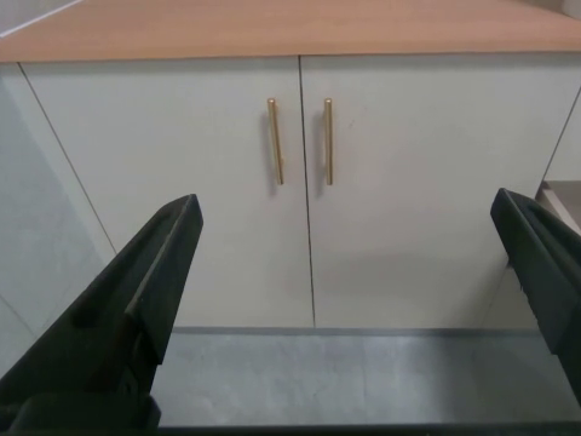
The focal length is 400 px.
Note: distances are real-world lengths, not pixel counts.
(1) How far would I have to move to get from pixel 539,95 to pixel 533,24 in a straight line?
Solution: ~10.8 cm
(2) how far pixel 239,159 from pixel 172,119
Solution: ~11.8 cm
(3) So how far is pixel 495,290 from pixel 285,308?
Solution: ~48.4 cm
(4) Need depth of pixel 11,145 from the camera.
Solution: ~61.2 cm
